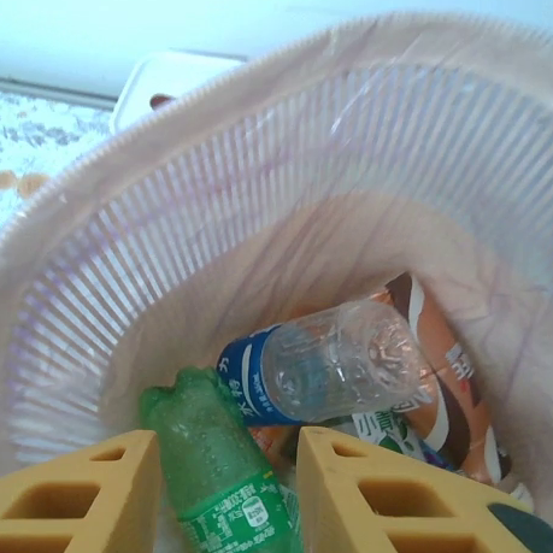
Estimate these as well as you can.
Question: Quick check: the bottle at pixel (346, 359) wider than 0.1 m?
Answer: no

Question: longest dimension the bottle at pixel (346, 359)
Answer: approximately 0.107 m

Question: Where along the depth axis is the bottle at pixel (346, 359), counting from the camera?
Answer: approximately 0.248 m

